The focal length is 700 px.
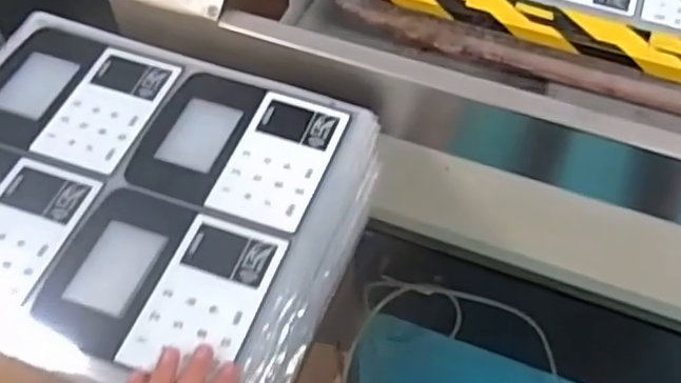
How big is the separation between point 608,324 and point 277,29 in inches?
31.67

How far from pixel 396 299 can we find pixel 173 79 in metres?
0.69

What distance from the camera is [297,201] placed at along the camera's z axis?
660 mm

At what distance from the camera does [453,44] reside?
85.4cm

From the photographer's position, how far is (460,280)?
1277 millimetres

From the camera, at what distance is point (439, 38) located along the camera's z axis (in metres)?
0.86

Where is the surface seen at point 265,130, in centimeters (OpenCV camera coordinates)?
(-7.4, -6.2, 70.6)

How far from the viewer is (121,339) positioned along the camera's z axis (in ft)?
1.99

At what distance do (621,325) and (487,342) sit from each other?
242 mm

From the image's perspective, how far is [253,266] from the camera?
2.056 feet

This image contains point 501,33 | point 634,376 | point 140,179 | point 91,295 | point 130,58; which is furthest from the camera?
point 634,376

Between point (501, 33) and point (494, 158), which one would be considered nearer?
point (501, 33)

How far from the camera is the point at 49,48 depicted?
78.9cm

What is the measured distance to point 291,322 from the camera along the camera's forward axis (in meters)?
0.65

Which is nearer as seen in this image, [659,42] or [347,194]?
[347,194]

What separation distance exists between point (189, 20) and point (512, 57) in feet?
1.26

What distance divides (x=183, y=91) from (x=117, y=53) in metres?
0.10

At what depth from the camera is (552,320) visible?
4.071ft

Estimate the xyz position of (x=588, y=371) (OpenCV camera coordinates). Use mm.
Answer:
(438, 317, 1233)

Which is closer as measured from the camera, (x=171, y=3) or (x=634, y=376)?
(x=171, y=3)

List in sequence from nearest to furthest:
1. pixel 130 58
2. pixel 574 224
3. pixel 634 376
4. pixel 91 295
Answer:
1. pixel 91 295
2. pixel 130 58
3. pixel 574 224
4. pixel 634 376

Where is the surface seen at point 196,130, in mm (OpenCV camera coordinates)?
(-142, -61, 706)

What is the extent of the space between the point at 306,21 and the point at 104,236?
2.011ft
